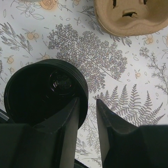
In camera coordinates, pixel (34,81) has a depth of nineteen centimetres.
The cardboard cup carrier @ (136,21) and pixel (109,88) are fourteen centimetres apart.
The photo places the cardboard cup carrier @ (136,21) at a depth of seventeen centimetres.
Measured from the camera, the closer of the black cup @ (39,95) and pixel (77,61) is the black cup @ (39,95).
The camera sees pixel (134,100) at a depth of twenty-eight centimetres.
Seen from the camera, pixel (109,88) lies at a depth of twenty-seven centimetres.
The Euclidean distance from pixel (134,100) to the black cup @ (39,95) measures nineteen centimetres.
